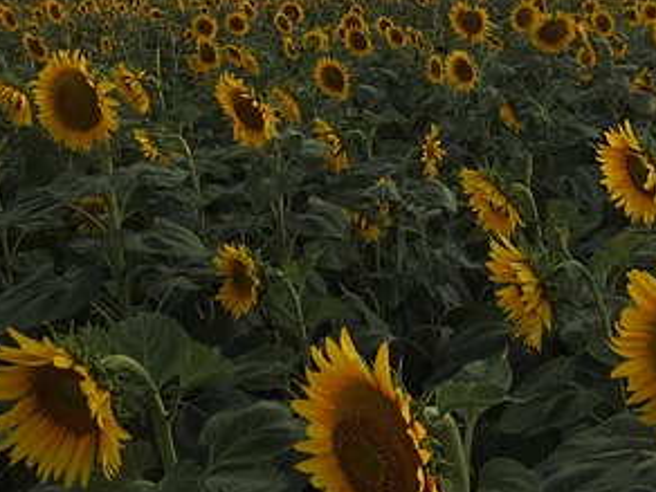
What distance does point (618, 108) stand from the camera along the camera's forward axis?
8.02m

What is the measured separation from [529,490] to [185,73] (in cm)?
977

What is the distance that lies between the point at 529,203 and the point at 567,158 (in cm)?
377

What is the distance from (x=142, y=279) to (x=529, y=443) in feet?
6.07

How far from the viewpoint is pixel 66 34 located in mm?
12544

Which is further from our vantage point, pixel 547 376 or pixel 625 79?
pixel 625 79

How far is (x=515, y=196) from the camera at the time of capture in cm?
334

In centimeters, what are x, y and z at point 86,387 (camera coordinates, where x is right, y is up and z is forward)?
(-42, -24, 176)

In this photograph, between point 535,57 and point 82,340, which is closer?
point 82,340

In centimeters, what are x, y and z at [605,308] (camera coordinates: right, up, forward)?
(68, -16, 229)

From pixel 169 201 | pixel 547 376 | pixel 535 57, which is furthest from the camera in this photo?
pixel 535 57

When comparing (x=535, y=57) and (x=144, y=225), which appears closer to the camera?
(x=144, y=225)

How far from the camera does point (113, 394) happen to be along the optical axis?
184 centimetres

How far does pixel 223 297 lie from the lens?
352 centimetres

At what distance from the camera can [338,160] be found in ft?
16.8

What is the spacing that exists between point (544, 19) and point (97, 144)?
5.58m

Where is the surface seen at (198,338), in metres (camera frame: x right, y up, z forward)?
(-0.49, -0.35, 3.86)

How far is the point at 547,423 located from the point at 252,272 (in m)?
1.34

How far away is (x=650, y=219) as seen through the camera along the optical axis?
304 centimetres

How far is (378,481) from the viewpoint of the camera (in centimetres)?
158

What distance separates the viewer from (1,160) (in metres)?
5.58

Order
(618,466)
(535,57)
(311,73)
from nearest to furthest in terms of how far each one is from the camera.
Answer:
(618,466) → (311,73) → (535,57)

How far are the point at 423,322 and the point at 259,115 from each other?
1298 millimetres
